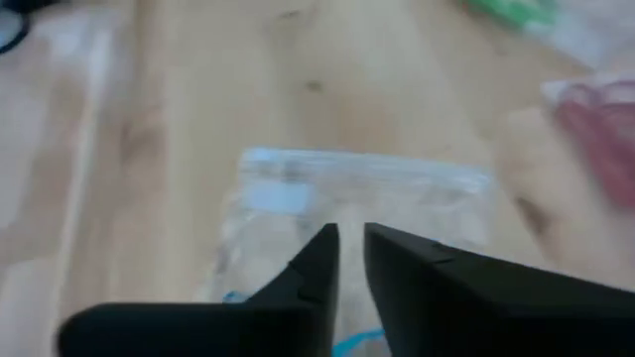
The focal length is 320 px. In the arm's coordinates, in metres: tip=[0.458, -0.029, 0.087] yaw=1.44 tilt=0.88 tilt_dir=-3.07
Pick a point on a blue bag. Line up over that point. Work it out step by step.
Blue bag: at (356, 198)
Where the gripper would land: (372, 284)
Gap right in the image ≈ -0.006 m
Gap up in the image ≈ 0.054 m
Image right, in the arm's axes = (cos(yaw), sin(yaw)) = (cos(1.44), sin(1.44)) = (0.130, 0.991)
Image up, in the arm's axes = (-sin(yaw), cos(yaw)) = (-0.991, 0.130)
Move = gap right × image right + gap up × image up = -0.006 × (0.130, 0.991) + 0.054 × (-0.991, 0.130) = (-0.054, 0.001) m
Target = tip + move = (0.458, -0.029) + (-0.054, 0.001) = (0.404, -0.028) m
Distance to move = √((-0.054)² + 0.001²) = 0.054 m
Already lined up (within 0.02 m)? 0.054 ≥ 0.02, so no
